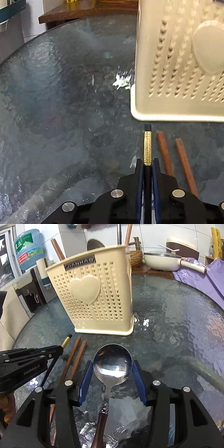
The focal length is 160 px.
The camera sees the cream perforated utensil holder at pixel (203, 57) at a depth of 10.6 cm.
The nearer to the camera, of the point at (43, 58) and the point at (28, 105), is the point at (28, 105).
From where the picture was taken, the point at (36, 31) is about 71.0 cm away.
Seen from the camera, the point at (170, 191) lies at a depth of 7.6 cm.
The distance from the camera to the point at (144, 98) is 15.4 cm.
Straight-line distance, the cream perforated utensil holder at pixel (203, 57) to the point at (144, 98): 7.0 cm.
The camera's distance to the point at (93, 72) comes out to 24.4 cm.
